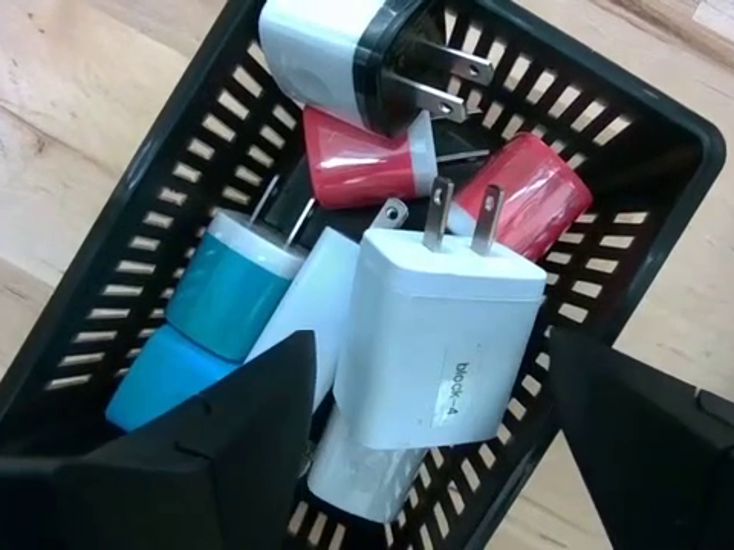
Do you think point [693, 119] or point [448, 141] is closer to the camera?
point [693, 119]
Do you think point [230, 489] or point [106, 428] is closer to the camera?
point [230, 489]
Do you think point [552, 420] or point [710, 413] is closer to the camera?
point [710, 413]
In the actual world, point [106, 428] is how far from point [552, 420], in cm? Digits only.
11.6
